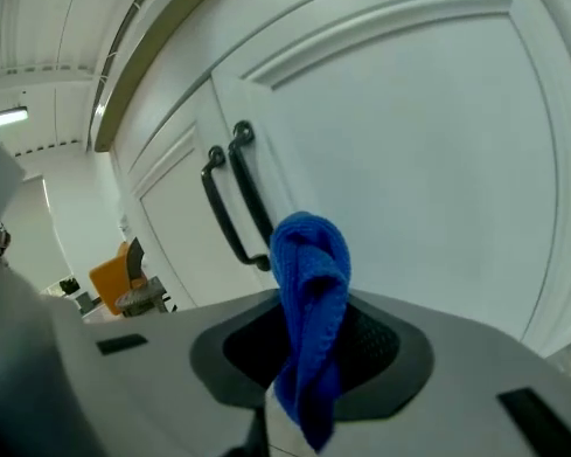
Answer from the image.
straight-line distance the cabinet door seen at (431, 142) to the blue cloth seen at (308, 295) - 119 millimeters
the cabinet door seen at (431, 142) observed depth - 80 millimeters
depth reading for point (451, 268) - 105 millimeters
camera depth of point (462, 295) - 107 millimeters
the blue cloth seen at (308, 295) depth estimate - 86 millimeters
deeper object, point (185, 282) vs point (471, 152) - Point (185, 282)
